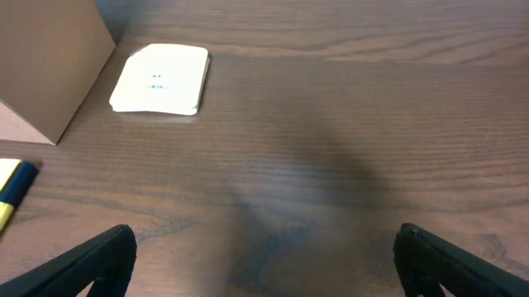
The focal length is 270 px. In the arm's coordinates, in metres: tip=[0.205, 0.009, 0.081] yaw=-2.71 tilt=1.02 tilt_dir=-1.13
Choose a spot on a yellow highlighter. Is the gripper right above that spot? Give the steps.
Yellow highlighter: pixel (19, 172)
Going straight down, the gripper lands at: (262, 281)
Gap right in the picture ~ -0.186 m
Gap up in the picture ~ 0.070 m
Picture right, in the arm's axes = (cos(yaw), sin(yaw)) = (cos(-2.71), sin(-2.71)) = (-0.908, -0.418)
Picture up, in the arm's axes = (-sin(yaw), cos(yaw)) = (0.418, -0.908)
Move = gap right * picture right + gap up * picture up = -0.186 * (-0.908, -0.418) + 0.070 * (0.418, -0.908) = (0.198, 0.014) m
Goal = tip + move = (0.205, 0.009) + (0.198, 0.014) = (0.403, 0.023) m
Distance to move = sqrt(0.198**2 + 0.014**2) = 0.198 m
Lined up (within 0.02 m)? 0.198 >= 0.02, so no
